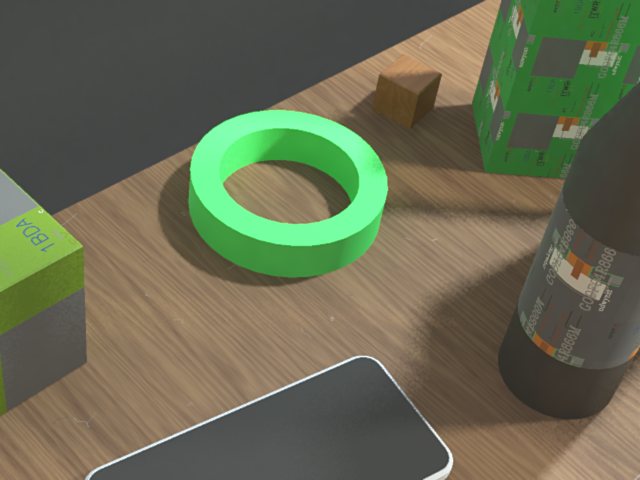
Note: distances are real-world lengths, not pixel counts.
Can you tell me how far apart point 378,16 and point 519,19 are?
141.3 centimetres

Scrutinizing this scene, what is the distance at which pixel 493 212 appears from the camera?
637 millimetres

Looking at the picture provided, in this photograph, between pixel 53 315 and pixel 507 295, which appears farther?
pixel 507 295

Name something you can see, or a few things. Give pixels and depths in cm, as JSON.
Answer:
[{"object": "cube", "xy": [406, 91], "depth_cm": 66.3}]

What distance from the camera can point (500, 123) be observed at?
0.63 m

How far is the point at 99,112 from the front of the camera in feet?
5.63

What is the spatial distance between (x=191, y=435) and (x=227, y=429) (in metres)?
0.02

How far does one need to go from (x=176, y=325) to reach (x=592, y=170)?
0.22 metres

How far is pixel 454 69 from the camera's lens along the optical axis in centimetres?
72.8

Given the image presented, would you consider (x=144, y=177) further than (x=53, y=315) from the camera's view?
Yes

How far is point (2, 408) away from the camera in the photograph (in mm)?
498

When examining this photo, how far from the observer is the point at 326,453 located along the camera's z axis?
1.641 feet

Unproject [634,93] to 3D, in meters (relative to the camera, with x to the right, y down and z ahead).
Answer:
(0.123, -0.058, 0.440)

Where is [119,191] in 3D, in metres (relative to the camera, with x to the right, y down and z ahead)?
(-0.109, -0.026, 0.610)

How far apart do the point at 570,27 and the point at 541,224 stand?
11.4cm

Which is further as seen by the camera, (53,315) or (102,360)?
(102,360)

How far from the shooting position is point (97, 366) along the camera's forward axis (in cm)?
52.7

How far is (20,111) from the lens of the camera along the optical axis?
5.562ft
